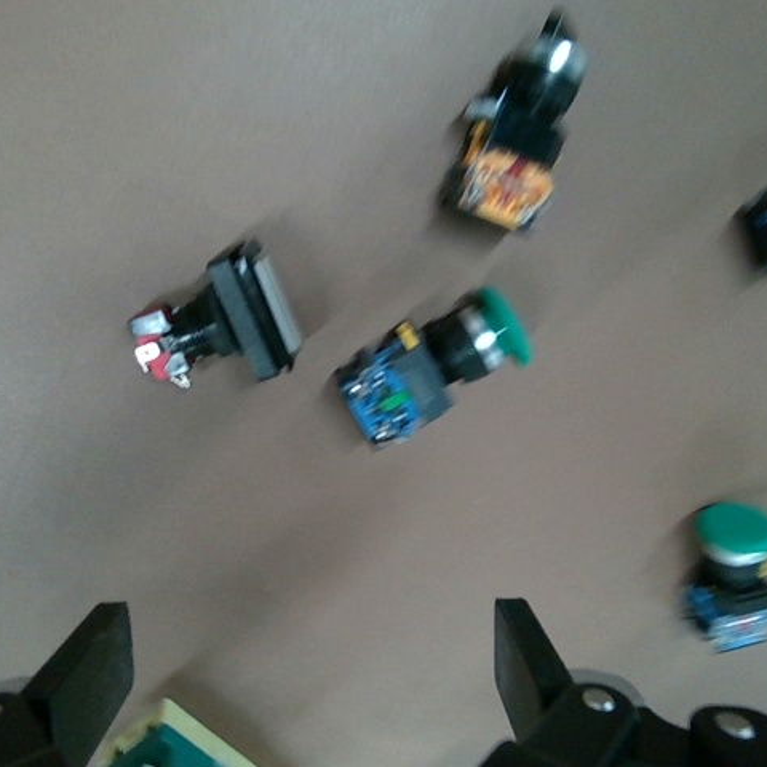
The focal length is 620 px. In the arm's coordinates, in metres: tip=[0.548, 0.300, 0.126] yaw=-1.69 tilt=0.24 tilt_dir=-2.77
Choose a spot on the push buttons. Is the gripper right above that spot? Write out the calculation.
Push buttons: pixel (430, 365)
Spot straight below the gripper: (295, 430)
Error right in the picture: about 0.055 m
Error up in the picture: about 0.038 m
Picture right, in the arm's axes = (cos(yaw), sin(yaw)) = (cos(-1.69), sin(-1.69)) = (-0.119, -0.993)
Picture up, in the arm's axes = (-sin(yaw), cos(yaw)) = (0.993, -0.119)
Move = error right * picture right + error up * picture up = 0.055 * (-0.119, -0.993) + 0.038 * (0.993, -0.119) = (0.031, -0.059) m
Goal = tip + move = (0.548, 0.300) + (0.031, -0.059) = (0.579, 0.241) m
Distance to move = sqrt(0.031^2 + (-0.059)^2) = 0.067 m
Lined up (within 0.02 m)? 0.067 >= 0.02, so no
